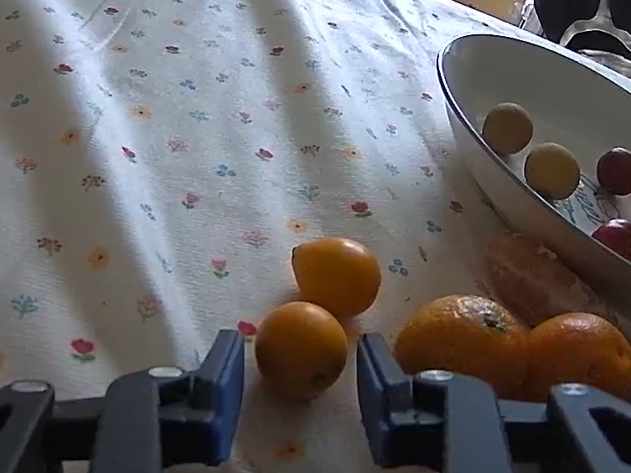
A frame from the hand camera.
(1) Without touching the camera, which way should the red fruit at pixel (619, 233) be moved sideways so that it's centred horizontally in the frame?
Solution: left
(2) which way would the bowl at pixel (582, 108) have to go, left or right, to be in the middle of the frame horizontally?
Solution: left
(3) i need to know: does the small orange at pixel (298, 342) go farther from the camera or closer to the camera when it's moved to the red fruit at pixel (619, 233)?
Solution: farther
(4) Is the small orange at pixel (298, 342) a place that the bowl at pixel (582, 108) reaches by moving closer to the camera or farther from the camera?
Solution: closer
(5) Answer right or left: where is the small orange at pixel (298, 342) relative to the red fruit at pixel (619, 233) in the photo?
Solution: left
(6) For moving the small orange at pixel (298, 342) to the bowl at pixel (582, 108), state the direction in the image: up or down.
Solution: up
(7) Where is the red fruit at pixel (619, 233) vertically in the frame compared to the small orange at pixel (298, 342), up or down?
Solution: up
